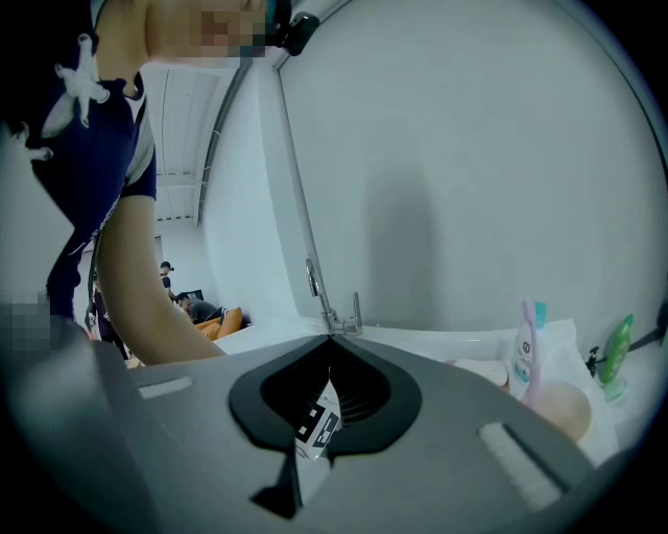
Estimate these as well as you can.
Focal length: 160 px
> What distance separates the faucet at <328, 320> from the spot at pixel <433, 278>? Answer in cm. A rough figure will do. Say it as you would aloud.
Thirty-three centimetres
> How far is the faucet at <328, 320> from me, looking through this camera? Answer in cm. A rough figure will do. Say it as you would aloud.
Thirty-nine centimetres
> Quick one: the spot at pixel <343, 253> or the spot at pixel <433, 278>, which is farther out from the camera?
The spot at pixel <343, 253>
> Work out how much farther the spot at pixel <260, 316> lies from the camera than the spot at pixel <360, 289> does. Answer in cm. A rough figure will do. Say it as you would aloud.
Forty-two centimetres
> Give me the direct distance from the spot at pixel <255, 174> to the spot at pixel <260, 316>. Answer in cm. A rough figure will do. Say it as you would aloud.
Ninety centimetres
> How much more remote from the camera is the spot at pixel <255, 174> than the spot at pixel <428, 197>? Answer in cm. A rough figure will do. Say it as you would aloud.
Thirty-one centimetres
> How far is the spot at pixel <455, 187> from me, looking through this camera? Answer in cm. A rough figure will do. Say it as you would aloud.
Thirty-four centimetres
